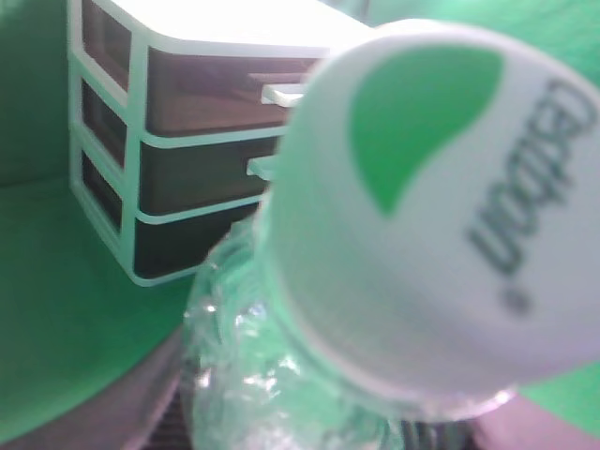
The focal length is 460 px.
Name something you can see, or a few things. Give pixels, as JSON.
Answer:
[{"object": "water bottle", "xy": [254, 376]}]

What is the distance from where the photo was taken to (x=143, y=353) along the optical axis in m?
0.474

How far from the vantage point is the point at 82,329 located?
1.573 feet

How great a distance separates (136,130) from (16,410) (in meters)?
0.269

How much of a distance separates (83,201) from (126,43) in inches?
10.38

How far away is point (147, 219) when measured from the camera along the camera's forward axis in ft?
1.639

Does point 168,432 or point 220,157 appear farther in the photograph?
point 220,157

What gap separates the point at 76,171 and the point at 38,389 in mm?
311

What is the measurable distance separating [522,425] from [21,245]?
602mm

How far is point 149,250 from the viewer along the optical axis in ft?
1.723

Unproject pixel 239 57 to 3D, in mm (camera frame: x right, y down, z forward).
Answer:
(-59, -149, 452)

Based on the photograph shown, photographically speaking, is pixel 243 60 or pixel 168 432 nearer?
pixel 168 432

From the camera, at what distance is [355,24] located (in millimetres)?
663

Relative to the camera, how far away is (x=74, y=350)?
18.03 inches

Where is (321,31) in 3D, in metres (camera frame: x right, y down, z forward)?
(0.026, -0.220, 0.571)

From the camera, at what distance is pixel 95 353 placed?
461mm

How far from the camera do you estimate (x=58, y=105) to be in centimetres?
60.1

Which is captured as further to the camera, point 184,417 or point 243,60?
point 243,60
